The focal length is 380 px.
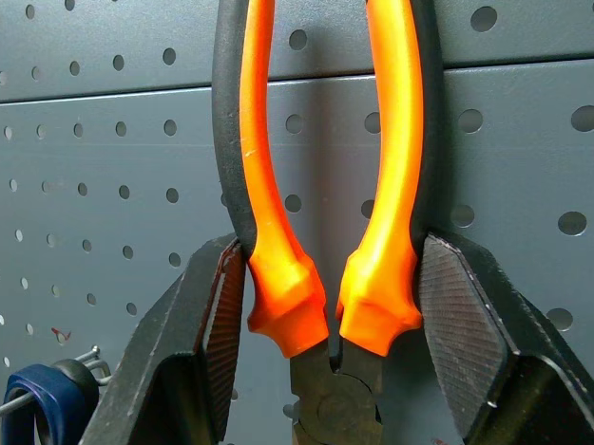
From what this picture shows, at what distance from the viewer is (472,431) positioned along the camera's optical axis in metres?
0.068

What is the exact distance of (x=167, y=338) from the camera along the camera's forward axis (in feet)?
0.204

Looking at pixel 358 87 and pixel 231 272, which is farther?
pixel 358 87

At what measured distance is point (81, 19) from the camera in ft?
0.496

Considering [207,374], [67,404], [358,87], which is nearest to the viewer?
[207,374]

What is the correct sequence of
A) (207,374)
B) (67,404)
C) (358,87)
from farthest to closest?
(67,404)
(358,87)
(207,374)

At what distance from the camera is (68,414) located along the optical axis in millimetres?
146

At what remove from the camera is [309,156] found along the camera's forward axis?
125 mm

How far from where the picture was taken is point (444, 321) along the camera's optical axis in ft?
0.255

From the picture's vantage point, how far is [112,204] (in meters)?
0.161

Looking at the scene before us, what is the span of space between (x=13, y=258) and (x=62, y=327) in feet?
0.156

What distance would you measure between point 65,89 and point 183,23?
70 millimetres

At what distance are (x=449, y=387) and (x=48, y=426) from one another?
0.154 meters

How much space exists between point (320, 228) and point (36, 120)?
14.8 cm

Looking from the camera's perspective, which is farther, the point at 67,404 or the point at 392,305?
the point at 67,404

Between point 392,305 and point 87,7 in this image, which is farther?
point 87,7

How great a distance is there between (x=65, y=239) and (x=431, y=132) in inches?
6.85

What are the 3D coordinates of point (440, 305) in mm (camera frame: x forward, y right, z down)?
(79, 30, 17)

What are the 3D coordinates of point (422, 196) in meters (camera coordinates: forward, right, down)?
(0.085, 0.028, -0.006)

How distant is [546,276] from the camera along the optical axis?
0.106 meters

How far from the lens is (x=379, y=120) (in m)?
0.115

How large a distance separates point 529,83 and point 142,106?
5.22 inches

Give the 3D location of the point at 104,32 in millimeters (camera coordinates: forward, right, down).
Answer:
(148, -78, -77)
